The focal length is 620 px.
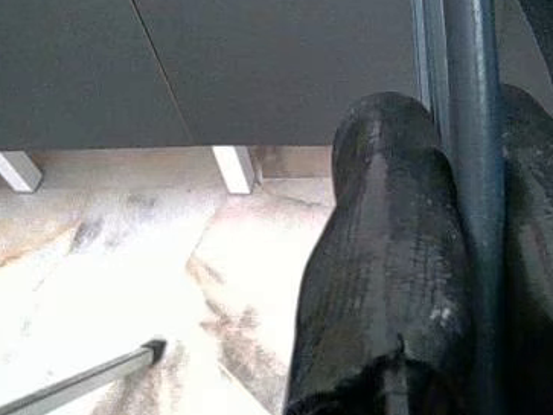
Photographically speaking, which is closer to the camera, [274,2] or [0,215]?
[274,2]

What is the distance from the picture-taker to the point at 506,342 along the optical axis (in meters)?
0.061

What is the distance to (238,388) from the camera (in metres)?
0.860

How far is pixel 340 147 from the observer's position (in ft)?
0.281

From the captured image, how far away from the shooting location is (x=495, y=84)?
0.208 ft

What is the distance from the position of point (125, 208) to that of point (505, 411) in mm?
1065

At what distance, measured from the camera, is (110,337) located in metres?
0.947

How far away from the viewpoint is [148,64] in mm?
730

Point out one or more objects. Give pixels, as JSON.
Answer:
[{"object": "thin black hanger", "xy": [448, 9]}]

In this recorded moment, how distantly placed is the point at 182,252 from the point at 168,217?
0.078 m

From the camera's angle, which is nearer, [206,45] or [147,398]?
[206,45]

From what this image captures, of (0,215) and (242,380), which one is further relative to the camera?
(0,215)

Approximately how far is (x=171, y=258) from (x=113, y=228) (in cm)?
13.1

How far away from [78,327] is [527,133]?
0.969 m

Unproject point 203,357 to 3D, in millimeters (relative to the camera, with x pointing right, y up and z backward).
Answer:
(-98, -206, -898)

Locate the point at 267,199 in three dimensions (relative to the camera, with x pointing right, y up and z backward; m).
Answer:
(-0.013, 0.015, -1.039)

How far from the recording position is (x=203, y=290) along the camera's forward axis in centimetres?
96.3

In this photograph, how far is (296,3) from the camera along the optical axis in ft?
1.991
